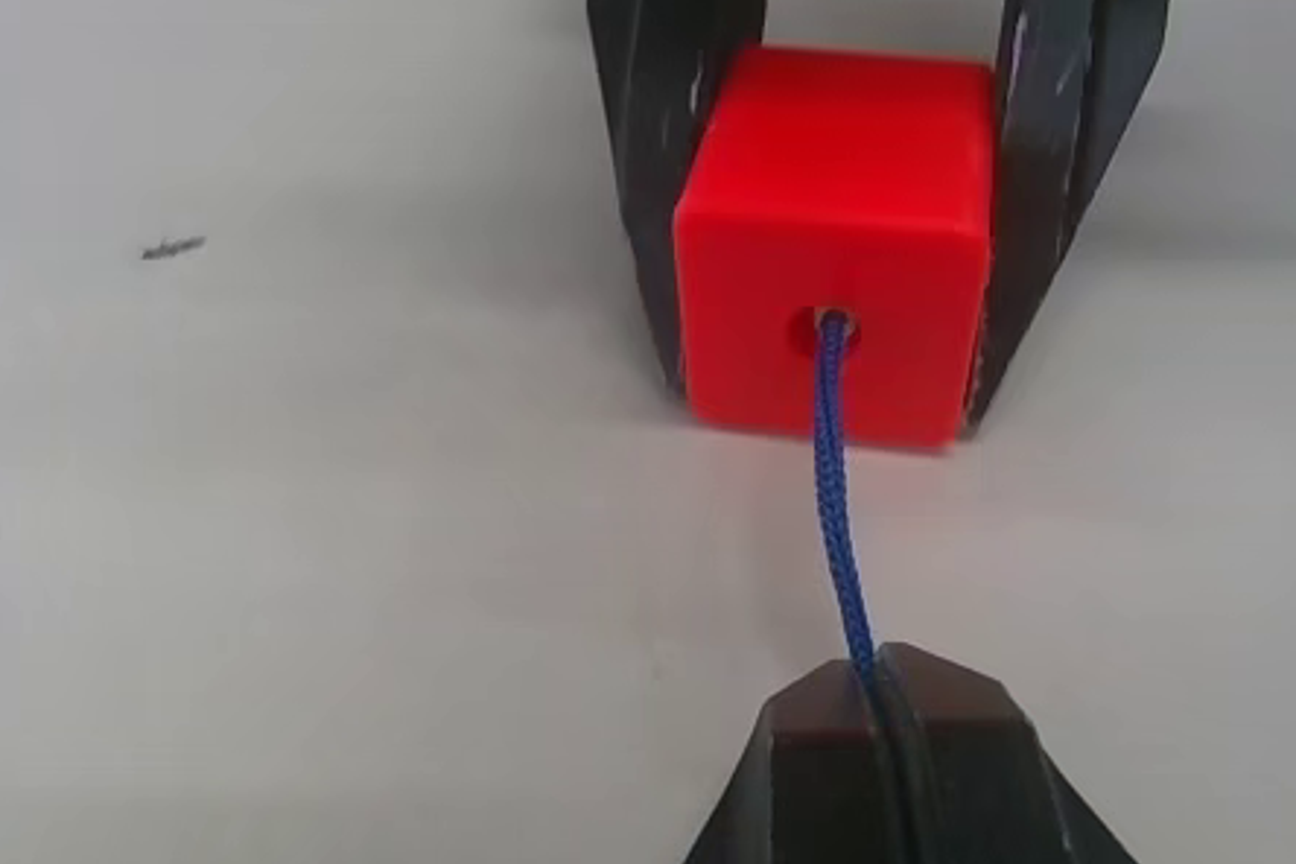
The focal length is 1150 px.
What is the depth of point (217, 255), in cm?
15.1
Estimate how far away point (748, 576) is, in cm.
12.1
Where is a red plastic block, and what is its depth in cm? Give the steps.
Location: (842, 179)
Edge pixels: (677, 233), (988, 257)
Span in pixels = sqrt((988 - 677)^2 + (257 - 233)^2) = 312 px
Real span: about 3.0 cm
Depth = focal length * real span / span in pixels = 1150 * 3.0 / 312 = 11.1 cm
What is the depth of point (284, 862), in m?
0.105
